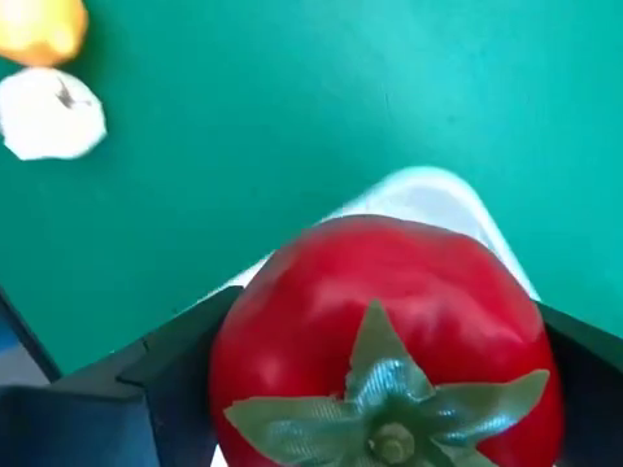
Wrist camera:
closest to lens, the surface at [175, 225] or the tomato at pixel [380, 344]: the tomato at pixel [380, 344]
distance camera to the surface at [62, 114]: 21.6 centimeters
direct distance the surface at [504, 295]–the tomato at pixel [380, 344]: 2.6 centimeters
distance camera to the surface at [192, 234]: 25.3 centimeters
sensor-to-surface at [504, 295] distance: 7.3 centimeters
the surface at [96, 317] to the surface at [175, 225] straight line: 8.3 centimeters
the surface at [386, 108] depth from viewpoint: 22.3 centimeters
